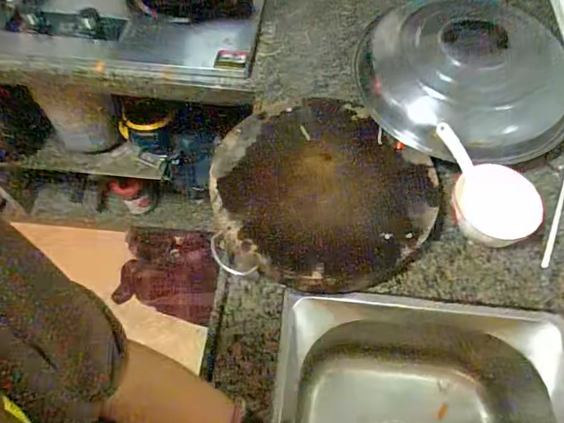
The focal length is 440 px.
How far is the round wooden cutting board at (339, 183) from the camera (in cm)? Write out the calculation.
Edge pixels: (210, 195), (442, 195)
True span ~ 36.4 cm
Apparent span = 442 - 210 = 232 px
Distance = focal length * true span / apparent span = 440 * 36.4 / 232 = 69.0 cm
